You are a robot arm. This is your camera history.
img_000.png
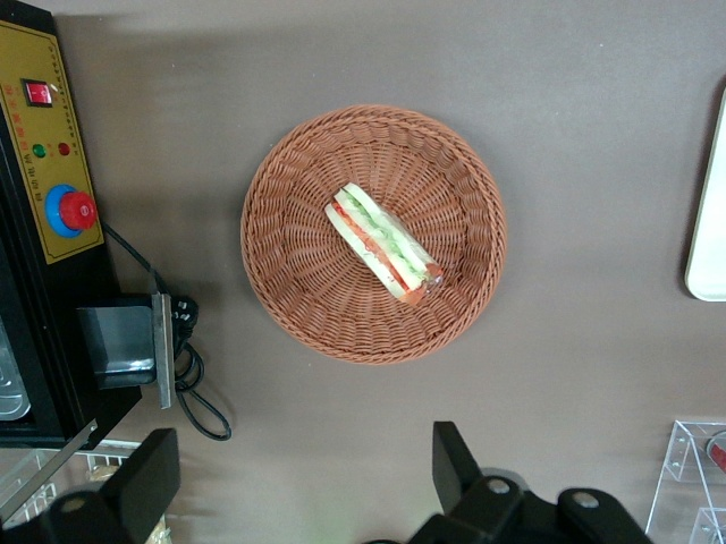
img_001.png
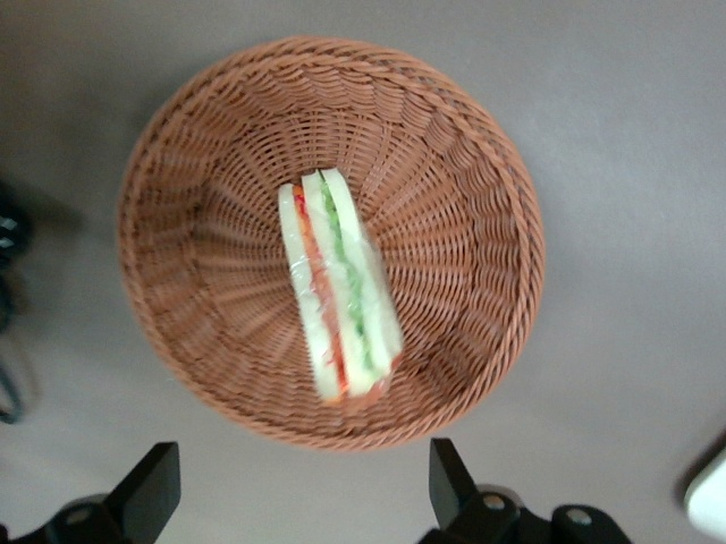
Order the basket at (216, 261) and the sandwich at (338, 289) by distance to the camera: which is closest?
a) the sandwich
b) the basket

a

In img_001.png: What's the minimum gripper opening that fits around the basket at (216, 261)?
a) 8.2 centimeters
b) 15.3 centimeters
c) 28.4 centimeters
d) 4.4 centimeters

c

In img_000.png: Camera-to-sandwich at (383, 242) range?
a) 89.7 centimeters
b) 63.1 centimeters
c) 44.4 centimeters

c

